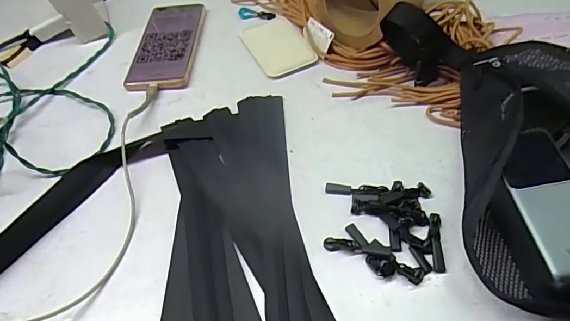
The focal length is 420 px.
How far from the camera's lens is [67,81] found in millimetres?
518

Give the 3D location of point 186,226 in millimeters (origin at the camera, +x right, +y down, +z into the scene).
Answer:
(-89, 60, 381)

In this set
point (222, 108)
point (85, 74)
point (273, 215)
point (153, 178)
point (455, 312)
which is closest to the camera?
point (455, 312)

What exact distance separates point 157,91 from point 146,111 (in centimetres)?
3.1

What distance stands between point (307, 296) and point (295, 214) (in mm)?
78

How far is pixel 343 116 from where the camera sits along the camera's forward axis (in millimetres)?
458

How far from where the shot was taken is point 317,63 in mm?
506

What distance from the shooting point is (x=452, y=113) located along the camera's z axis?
1.433 ft

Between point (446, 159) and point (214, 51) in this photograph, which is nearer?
point (446, 159)

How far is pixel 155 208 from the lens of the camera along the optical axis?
0.396 metres

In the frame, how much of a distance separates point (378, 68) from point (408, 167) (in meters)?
0.139

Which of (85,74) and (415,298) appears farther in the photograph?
(85,74)

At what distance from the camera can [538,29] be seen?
51.3 centimetres

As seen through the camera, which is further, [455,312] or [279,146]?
[279,146]

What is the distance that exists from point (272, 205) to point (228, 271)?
0.071 metres

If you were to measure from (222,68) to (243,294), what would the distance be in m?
0.288

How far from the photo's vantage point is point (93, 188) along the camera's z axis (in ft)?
1.377

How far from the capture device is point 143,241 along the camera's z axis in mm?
378

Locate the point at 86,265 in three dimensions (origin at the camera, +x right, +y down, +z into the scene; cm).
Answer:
(-17.2, 9.1, 36.6)

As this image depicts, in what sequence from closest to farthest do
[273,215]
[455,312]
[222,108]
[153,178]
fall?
[455,312], [273,215], [153,178], [222,108]

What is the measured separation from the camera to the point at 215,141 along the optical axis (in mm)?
439

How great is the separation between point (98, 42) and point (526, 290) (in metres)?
0.561

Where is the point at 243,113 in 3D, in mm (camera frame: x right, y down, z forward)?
(-45, -52, 464)
